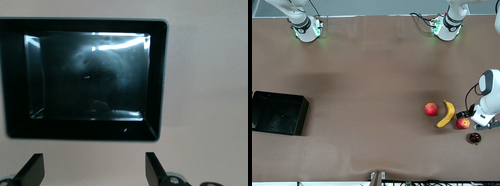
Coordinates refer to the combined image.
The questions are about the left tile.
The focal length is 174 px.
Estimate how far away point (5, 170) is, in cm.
49.2
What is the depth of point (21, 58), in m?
0.414
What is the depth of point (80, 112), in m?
0.454
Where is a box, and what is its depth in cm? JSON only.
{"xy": [16, 79], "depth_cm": 39.6}
